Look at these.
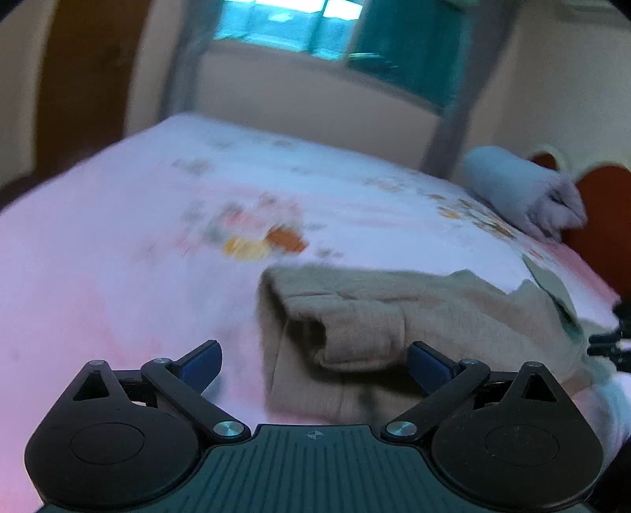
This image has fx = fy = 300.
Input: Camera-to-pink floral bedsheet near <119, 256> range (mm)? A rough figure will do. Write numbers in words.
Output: two hundred thirty millimetres
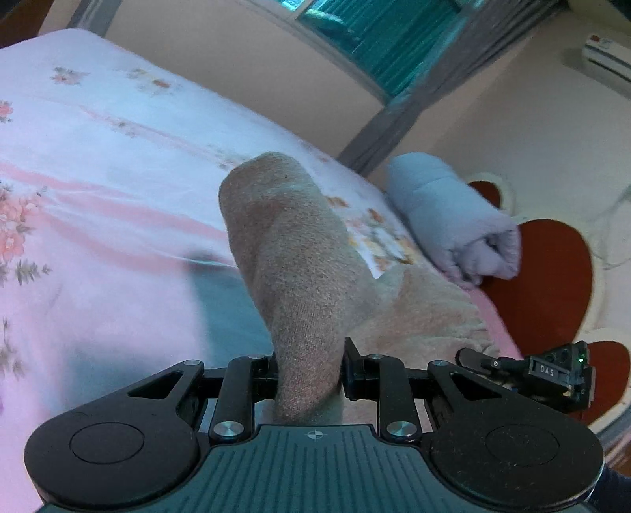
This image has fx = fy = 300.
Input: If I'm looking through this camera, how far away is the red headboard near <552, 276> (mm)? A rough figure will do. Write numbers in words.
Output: nine hundred fifty-three millimetres
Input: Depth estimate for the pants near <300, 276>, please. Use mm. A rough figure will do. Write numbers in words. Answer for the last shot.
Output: one hundred eighteen millimetres
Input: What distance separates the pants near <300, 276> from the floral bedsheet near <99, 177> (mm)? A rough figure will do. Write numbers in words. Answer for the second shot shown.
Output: two hundred eighty-four millimetres
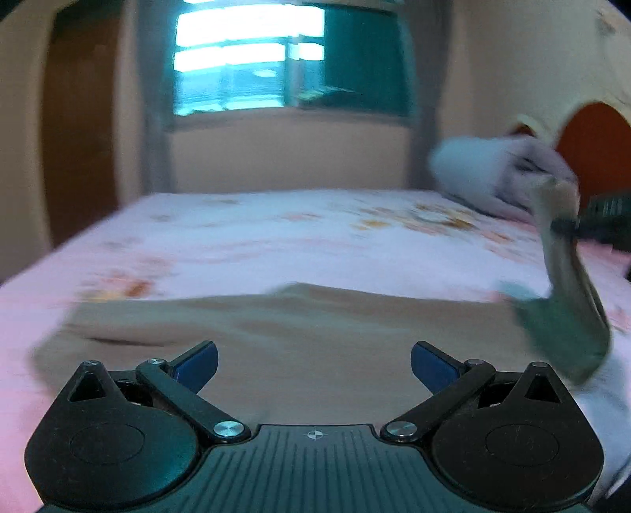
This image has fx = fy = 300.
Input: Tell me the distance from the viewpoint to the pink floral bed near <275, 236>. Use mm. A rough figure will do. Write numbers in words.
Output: six hundred seventy-four millimetres
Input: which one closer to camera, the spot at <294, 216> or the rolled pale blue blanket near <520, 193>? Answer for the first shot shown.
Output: the spot at <294, 216>
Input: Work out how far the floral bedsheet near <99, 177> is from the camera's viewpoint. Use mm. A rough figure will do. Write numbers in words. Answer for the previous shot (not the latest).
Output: two hundred forty-four millimetres
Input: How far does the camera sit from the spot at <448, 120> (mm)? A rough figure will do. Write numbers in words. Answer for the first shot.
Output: one thousand five hundred eighty-seven millimetres
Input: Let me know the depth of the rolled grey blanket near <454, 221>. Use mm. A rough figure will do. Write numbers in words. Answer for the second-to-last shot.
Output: eight hundred sixty-two millimetres
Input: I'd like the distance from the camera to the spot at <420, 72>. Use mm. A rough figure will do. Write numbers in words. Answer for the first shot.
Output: one thousand five hundred forty millimetres
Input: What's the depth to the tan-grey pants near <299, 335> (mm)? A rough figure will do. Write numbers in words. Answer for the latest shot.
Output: three hundred twenty millimetres
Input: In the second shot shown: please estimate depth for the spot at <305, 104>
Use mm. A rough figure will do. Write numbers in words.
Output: one thousand three hundred twenty millimetres
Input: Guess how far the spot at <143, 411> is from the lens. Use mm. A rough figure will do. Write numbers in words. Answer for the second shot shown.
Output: sixty-one millimetres
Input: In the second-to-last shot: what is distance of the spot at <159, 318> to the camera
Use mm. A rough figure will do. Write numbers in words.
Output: two hundred three millimetres
